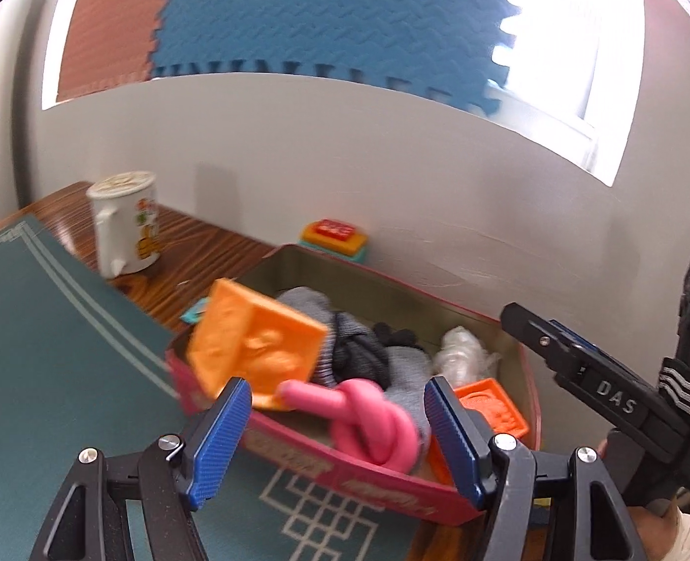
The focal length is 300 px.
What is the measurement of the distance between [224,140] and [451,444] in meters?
0.407

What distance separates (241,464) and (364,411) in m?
0.094

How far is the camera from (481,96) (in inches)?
9.97

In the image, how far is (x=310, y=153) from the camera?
1.049 feet

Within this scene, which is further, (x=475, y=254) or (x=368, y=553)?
(x=475, y=254)

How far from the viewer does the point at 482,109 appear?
0.260m

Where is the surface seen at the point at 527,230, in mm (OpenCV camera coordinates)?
(188, -54, 269)

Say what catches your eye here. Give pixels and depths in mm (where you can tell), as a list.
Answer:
- knotted pink foam tube [373, 422]: 141 mm
- red-walled storage tin [361, 485]: 139 mm
- green mat [38, 348]

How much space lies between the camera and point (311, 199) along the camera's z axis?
13.65 inches

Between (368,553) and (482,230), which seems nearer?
(368,553)

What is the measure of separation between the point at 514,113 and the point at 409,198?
16.9 cm

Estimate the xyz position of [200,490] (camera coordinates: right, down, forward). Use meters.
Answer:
(-0.038, 0.054, 0.058)

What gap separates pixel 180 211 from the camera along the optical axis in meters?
0.434

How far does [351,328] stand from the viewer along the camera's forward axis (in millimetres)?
196

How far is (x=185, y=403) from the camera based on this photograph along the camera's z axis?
16.7 cm

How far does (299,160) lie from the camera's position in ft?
1.078

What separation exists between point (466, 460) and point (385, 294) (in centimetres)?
21.9

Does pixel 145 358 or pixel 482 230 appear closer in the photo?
pixel 145 358
